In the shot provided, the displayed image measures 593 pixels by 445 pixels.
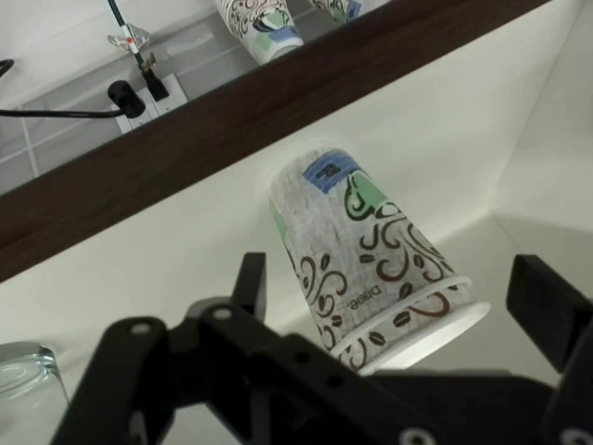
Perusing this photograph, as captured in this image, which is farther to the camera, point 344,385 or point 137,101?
point 137,101

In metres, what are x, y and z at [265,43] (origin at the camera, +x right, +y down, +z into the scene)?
(-0.038, -0.220, 0.558)

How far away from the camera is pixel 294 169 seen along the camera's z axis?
11.00 inches

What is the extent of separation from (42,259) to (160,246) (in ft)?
0.217

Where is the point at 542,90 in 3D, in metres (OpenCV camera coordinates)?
(0.196, -0.105, 0.359)

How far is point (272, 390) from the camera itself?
0.090 meters

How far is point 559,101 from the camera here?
0.346 meters

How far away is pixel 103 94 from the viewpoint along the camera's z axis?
2.547 feet

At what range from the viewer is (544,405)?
0.085 meters

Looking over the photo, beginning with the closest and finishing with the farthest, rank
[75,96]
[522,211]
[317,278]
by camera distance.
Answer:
[317,278] < [522,211] < [75,96]

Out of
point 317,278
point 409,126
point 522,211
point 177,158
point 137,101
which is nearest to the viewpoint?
point 317,278

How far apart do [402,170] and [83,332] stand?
271 mm

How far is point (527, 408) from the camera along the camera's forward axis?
0.085m

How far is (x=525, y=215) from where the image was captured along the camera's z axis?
1.541ft

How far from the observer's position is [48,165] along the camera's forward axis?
0.723 m

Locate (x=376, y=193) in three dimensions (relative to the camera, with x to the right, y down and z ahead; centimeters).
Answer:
(4.6, -1.7, 25.8)

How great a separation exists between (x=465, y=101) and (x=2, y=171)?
0.718m

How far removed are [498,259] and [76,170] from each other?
444 millimetres

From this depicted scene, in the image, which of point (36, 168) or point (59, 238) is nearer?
point (59, 238)

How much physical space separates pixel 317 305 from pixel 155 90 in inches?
22.92

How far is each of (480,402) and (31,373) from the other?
312mm

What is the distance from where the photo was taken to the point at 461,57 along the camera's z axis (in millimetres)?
281

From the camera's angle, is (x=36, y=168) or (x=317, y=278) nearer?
(x=317, y=278)
